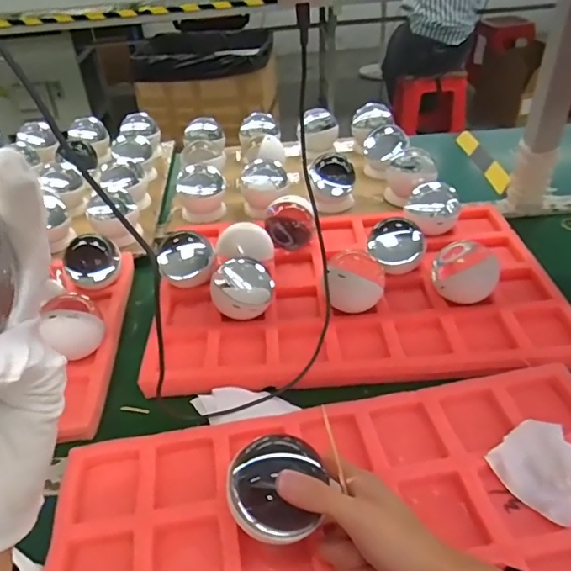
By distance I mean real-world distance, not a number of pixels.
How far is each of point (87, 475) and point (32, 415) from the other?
0.943 ft

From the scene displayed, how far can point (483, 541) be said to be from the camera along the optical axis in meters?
0.398

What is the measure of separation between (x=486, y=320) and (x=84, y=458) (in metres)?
0.462

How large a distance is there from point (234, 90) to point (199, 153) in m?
1.461

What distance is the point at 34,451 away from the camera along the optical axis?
0.204 meters

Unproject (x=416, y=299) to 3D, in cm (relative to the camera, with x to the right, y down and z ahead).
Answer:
(16.9, 1.9, 67.4)

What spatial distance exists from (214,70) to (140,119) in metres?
1.274

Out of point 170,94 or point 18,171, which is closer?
point 18,171

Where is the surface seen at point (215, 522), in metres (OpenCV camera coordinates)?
(-0.058, 0.196, 0.418)

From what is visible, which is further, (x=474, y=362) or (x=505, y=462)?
(x=474, y=362)

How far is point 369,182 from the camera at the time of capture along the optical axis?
0.966 m

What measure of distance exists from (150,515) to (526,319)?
46.3 cm

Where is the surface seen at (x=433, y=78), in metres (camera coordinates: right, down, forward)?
(0.678, -0.949, 2.435)

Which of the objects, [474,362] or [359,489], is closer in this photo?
[359,489]

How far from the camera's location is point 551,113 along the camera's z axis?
723mm

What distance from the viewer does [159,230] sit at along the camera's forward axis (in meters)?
0.832

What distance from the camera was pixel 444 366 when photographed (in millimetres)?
568

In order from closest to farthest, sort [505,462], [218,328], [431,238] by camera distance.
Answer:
[505,462]
[218,328]
[431,238]

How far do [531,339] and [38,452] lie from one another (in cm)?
54.0

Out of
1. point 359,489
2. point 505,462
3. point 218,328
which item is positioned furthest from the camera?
point 218,328

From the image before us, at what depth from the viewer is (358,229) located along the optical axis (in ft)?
2.601

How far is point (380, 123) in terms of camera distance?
0.944 metres

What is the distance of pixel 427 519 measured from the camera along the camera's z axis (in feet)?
1.406
